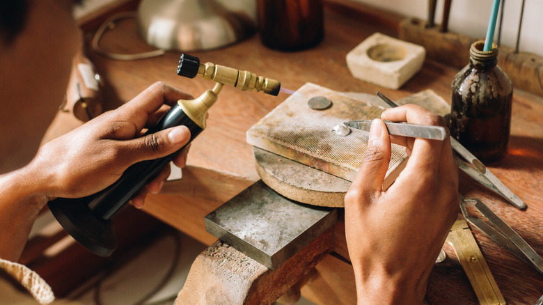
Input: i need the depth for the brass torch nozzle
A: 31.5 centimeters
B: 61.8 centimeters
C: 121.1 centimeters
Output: B
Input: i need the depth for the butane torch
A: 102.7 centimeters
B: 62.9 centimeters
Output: B
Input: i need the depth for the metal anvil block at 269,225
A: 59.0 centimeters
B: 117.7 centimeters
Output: A
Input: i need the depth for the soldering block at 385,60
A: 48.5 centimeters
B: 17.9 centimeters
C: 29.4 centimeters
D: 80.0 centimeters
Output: D
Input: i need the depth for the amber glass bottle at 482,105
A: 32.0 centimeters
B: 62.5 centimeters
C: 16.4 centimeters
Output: B
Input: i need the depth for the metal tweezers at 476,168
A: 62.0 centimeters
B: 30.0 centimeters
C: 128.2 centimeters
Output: A
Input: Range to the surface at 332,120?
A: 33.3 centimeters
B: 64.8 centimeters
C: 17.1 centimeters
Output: B
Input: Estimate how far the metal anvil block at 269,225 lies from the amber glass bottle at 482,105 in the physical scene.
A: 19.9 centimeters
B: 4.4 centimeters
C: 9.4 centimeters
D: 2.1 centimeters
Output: A
